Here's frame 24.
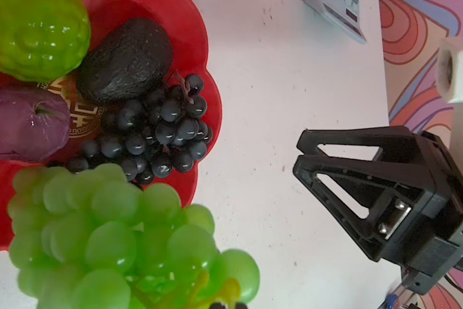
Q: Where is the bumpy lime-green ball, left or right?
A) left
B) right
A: A
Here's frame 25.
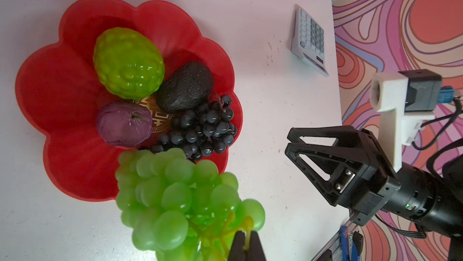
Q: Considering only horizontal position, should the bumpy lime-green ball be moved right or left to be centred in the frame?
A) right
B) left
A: A
